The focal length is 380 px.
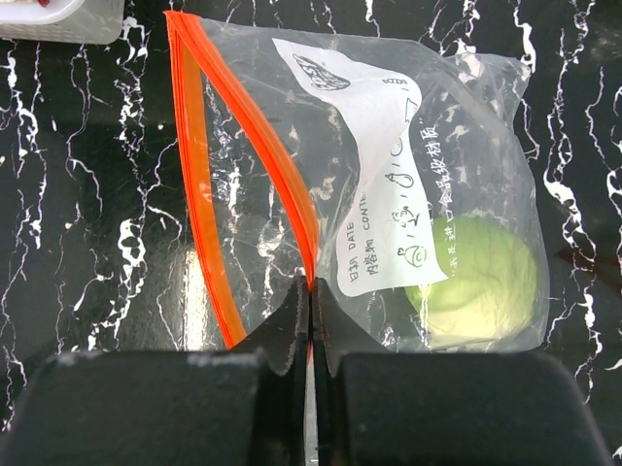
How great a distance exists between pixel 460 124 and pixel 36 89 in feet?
1.302

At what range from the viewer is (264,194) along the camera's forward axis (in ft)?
1.133

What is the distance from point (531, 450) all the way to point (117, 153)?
39.1cm

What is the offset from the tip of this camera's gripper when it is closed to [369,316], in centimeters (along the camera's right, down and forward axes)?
(5.0, 4.9, 18.3)

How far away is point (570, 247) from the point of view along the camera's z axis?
33.3 centimetres

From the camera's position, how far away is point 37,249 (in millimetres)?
352

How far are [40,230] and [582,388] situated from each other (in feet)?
1.681

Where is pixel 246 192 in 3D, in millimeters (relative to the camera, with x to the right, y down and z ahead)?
(-62, -40, 346)

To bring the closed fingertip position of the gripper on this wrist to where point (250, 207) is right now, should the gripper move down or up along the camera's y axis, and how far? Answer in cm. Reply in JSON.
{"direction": "up", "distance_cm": 4.6}

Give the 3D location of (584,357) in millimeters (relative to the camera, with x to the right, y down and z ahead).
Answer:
(237, 106, 331)

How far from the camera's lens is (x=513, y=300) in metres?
0.334

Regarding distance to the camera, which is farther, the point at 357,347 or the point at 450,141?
the point at 450,141

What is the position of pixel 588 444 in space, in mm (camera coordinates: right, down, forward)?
(22, 16, 30)

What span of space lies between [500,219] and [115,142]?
0.359 meters

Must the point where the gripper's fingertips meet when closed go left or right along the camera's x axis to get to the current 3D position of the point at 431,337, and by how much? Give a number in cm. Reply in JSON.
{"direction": "right", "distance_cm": 10.3}

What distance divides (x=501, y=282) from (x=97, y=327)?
0.368 metres

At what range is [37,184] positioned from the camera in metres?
0.354

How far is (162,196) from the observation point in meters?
0.349

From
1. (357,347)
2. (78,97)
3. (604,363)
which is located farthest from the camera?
(78,97)

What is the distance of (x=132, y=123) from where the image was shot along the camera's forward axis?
0.352 m

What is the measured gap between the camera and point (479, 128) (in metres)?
0.342

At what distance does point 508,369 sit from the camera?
0.110ft

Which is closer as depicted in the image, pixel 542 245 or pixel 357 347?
pixel 357 347

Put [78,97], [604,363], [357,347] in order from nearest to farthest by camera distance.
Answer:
[357,347] < [604,363] < [78,97]

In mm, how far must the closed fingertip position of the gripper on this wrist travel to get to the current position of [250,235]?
205

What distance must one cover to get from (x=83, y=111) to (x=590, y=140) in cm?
46.4
